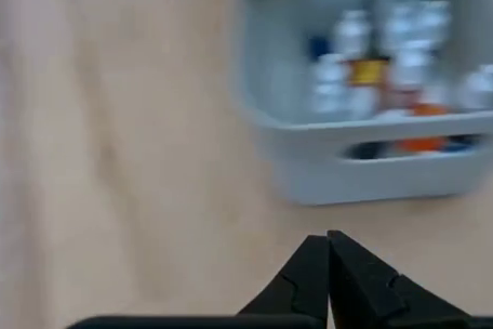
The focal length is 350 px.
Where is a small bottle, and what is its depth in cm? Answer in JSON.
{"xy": [397, 34], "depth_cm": 20.9}
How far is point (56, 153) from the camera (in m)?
0.219
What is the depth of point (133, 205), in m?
0.200
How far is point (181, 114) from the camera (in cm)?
22.8
